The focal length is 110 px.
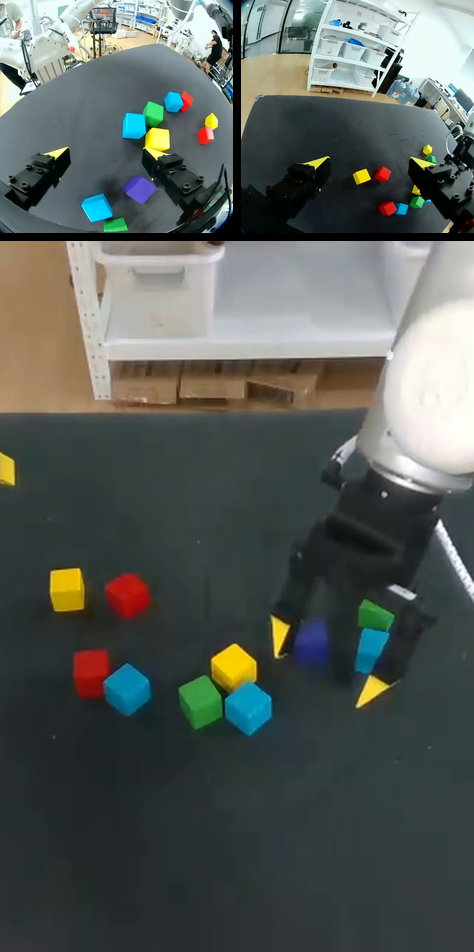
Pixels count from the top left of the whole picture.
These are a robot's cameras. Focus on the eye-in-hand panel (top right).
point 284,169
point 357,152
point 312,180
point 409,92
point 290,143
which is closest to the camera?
point 312,180

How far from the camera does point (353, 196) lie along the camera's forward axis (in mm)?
211

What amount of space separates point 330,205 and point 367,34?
5.397 feet

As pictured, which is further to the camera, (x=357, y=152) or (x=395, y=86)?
(x=395, y=86)

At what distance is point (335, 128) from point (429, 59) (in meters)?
3.026

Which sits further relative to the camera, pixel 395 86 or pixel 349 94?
pixel 395 86

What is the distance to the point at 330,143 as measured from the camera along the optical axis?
11.58 inches

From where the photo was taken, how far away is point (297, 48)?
2.341 metres

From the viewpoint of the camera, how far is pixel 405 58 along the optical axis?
2.063 metres

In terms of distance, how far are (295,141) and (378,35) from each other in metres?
1.641

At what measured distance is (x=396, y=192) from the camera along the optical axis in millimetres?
242

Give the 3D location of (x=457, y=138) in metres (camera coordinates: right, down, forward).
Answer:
(2.211, 0.488, 1.596)

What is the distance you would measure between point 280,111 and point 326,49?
3.854ft

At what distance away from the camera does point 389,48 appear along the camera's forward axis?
1.628 metres

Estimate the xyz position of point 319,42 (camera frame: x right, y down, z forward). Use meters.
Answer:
(-0.582, -1.057, 1.236)

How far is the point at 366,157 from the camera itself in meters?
0.300

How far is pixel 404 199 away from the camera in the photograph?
0.228 meters
